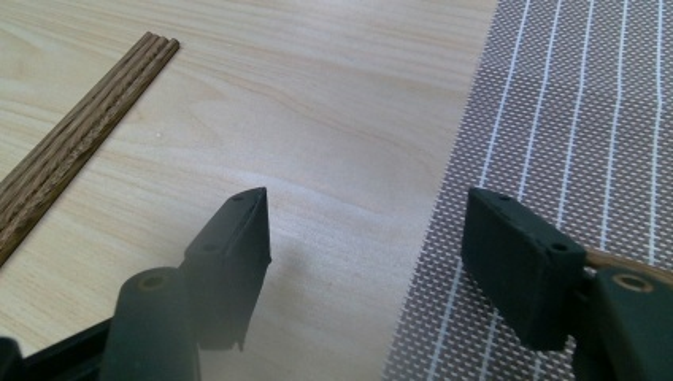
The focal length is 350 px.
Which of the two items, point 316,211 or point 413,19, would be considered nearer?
point 316,211

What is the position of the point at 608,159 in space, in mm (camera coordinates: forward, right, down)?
(117, 93, -10)

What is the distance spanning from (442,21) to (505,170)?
0.261 feet

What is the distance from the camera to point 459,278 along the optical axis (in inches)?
4.14

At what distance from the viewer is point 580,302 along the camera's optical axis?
2.51 inches

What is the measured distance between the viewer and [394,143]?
130mm

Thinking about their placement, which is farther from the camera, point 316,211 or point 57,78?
point 57,78

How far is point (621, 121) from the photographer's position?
0.122 meters

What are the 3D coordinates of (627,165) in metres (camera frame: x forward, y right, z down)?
(0.115, 0.098, -0.008)

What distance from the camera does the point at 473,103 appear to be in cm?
13.3

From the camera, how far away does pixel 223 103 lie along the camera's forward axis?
14.8 centimetres

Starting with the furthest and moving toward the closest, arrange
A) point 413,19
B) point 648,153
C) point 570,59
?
point 413,19 → point 570,59 → point 648,153

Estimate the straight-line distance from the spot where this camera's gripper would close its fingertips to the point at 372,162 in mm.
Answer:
23

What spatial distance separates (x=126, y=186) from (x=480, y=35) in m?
0.160

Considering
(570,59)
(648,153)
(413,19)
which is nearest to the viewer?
(648,153)

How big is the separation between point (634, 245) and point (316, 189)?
0.101m

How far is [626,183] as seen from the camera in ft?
0.368

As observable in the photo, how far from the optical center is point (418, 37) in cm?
15.3

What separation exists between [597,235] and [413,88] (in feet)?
0.269

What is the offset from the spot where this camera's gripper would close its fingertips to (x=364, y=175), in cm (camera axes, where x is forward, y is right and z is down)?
(1.3, 0.1, -1.2)

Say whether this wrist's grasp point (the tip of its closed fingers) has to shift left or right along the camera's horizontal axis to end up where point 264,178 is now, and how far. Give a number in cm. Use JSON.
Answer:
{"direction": "left", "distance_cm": 3.6}

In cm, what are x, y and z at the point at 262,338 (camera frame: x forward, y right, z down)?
(10.4, -2.2, 4.5)

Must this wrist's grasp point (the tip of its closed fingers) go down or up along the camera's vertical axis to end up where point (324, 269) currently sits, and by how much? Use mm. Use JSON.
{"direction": "down", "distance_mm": 19}

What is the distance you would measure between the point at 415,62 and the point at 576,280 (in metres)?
0.109

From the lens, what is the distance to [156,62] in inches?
6.27

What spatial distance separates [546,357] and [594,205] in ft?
0.168

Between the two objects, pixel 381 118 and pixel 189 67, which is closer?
pixel 381 118
